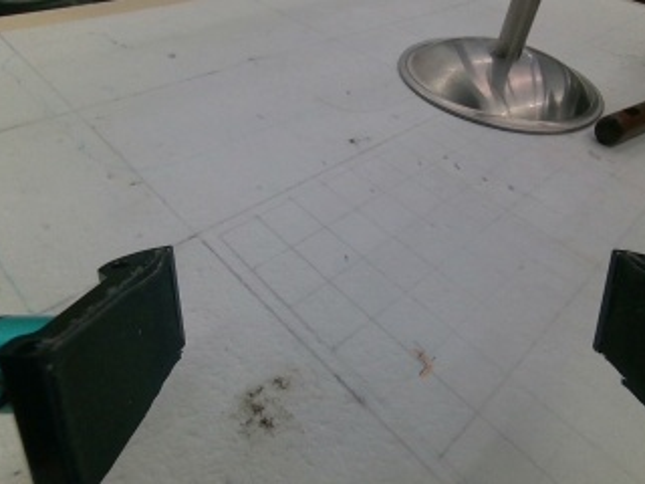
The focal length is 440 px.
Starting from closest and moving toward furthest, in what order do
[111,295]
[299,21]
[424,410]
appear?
[111,295] → [424,410] → [299,21]

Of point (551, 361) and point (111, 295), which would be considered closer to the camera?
point (111, 295)

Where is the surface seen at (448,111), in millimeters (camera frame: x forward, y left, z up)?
(287, -84, 87)

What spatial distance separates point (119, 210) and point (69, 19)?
0.812 ft

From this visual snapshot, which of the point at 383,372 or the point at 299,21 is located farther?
the point at 299,21

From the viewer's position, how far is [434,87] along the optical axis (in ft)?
0.991

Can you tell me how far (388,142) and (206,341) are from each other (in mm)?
160

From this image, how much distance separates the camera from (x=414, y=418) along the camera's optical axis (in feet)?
0.452

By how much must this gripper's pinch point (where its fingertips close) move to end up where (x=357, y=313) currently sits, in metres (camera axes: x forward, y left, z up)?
(0.054, 0.002, -0.020)

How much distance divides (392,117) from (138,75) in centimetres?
16.9

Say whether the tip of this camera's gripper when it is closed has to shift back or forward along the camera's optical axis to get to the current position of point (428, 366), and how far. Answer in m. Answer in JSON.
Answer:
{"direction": "forward", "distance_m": 0.039}

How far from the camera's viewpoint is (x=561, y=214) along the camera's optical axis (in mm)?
219

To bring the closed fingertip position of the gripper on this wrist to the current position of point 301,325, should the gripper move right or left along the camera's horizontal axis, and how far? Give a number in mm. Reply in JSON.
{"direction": "left", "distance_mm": 23}

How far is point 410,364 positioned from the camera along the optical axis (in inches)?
5.99

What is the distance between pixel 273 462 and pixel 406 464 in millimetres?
39

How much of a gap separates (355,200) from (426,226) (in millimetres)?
37

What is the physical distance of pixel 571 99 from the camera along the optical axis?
0.987 ft

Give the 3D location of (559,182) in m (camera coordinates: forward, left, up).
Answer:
(0.240, -0.134, 0.034)

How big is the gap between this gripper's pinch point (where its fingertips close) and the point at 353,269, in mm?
70

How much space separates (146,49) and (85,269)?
21.4cm

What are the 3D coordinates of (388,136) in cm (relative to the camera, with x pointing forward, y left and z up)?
(26.2, -4.0, 6.4)

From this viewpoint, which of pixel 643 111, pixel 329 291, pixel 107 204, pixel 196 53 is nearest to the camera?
pixel 329 291

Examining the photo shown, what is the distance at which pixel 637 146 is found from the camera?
27.9 centimetres

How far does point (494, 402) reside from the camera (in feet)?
0.471

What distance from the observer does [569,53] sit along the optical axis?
403 millimetres

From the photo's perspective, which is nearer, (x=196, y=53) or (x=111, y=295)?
(x=111, y=295)

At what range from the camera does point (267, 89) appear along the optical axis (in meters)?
0.292
